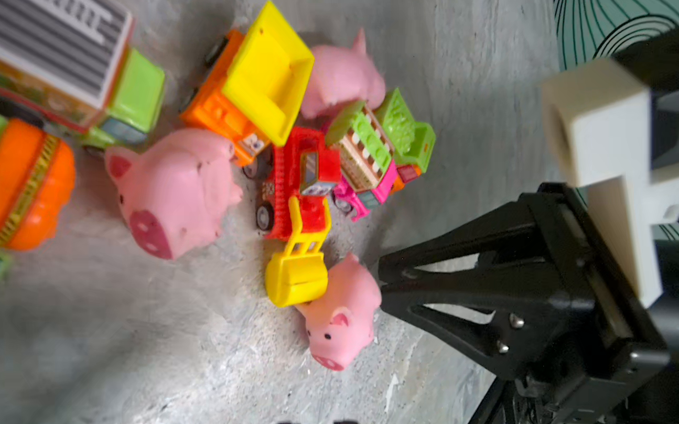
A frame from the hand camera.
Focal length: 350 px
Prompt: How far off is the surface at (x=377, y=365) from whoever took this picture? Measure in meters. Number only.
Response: 0.207

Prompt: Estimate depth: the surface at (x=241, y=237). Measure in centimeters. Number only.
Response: 14.8

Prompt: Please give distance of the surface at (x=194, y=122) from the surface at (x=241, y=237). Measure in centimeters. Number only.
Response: 4.7

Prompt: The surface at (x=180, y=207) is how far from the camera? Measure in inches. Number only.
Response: 3.8

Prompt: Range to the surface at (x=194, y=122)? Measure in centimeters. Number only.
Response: 12.4

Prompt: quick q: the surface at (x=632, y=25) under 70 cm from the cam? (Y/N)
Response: Y.

